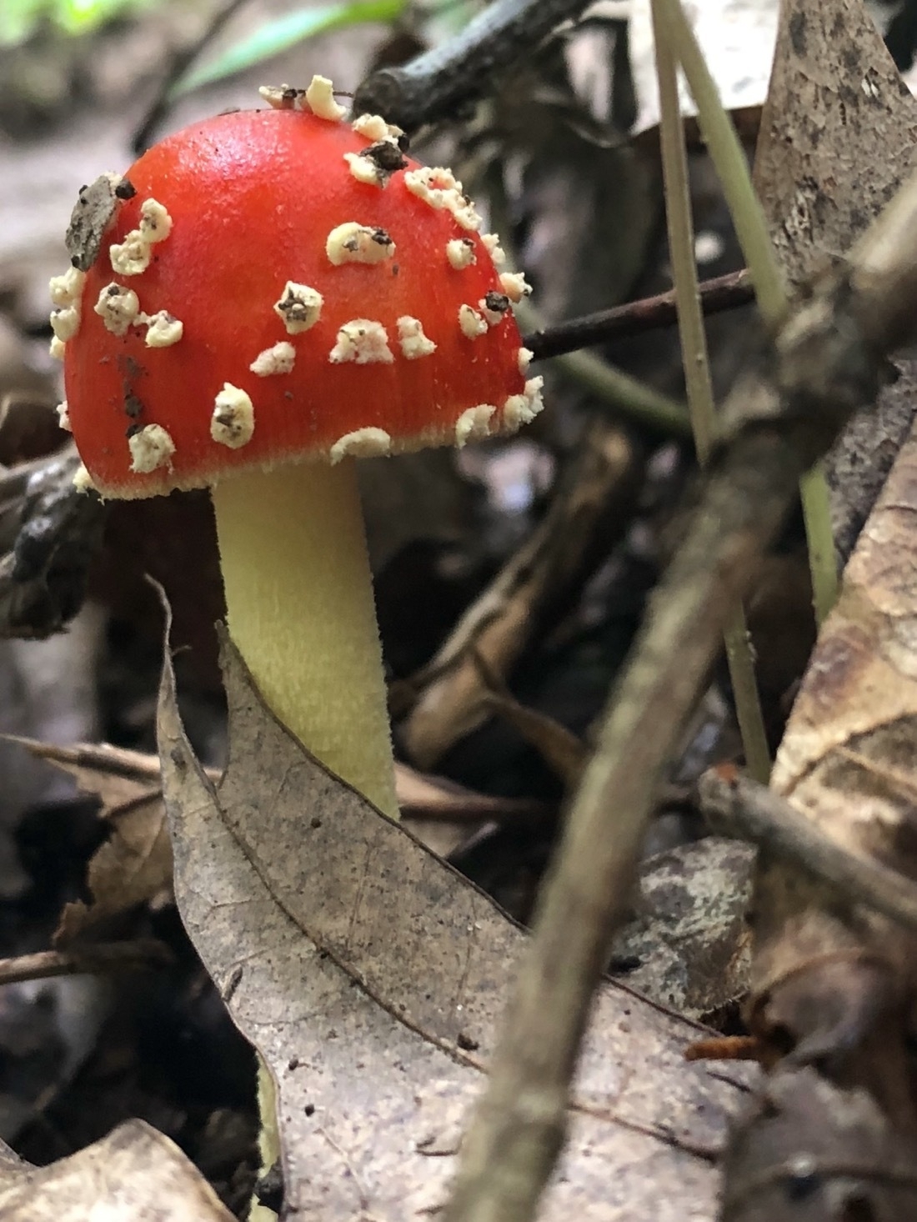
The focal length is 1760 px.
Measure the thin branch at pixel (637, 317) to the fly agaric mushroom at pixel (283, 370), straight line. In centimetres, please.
Approximately 4.3 cm.

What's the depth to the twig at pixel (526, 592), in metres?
That's 0.213 m.

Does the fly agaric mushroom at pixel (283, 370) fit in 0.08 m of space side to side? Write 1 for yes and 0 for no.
1

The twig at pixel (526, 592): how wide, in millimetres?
Maybe 7 mm.

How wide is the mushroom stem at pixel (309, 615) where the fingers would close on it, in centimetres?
It measures about 1.3 cm.

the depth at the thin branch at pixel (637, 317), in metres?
I'd estimate 0.164 m.

